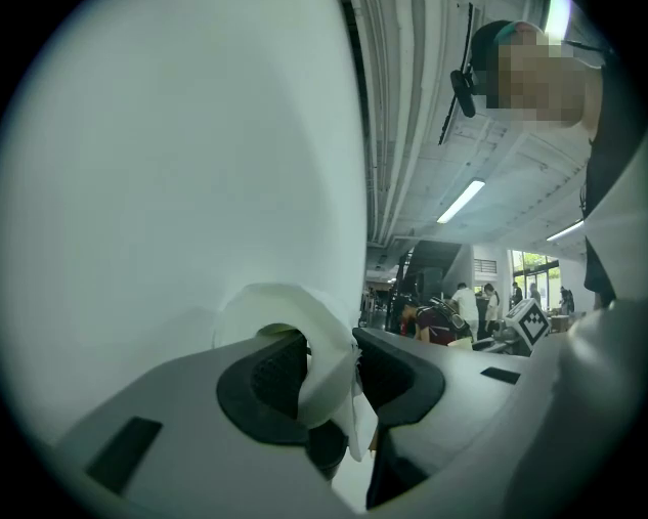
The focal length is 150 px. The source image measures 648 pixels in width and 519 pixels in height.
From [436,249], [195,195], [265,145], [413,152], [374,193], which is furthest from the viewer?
[436,249]

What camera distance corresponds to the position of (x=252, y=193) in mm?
128

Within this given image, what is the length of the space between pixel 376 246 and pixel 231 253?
4.964 meters

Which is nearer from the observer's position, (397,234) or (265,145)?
(265,145)

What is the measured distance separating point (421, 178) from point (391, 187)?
46.4cm

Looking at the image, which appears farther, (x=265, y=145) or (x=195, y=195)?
(x=265, y=145)

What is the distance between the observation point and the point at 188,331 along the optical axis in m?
0.077

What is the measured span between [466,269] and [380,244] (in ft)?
7.971

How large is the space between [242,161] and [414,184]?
254.9 cm

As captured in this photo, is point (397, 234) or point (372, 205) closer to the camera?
point (372, 205)

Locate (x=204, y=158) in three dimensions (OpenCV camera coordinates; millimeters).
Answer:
(-80, -67, 76)

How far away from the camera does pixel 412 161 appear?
4.603 ft

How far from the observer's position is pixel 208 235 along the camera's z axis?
0.298 ft

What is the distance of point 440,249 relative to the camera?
11.936 feet

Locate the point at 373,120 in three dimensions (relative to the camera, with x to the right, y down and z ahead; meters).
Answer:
(0.416, -1.183, 1.009)

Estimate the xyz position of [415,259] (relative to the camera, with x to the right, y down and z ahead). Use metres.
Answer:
(2.656, 0.003, 4.119)

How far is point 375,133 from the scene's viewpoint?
1148mm

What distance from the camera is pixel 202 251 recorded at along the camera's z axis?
0.286 feet

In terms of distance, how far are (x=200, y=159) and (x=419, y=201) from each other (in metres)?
2.960

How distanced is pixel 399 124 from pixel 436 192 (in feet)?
4.840

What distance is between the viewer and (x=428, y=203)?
89.85 inches

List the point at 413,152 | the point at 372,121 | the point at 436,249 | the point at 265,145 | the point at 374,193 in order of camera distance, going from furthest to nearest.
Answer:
the point at 436,249 > the point at 374,193 > the point at 413,152 > the point at 372,121 > the point at 265,145

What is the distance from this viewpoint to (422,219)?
2.820 m
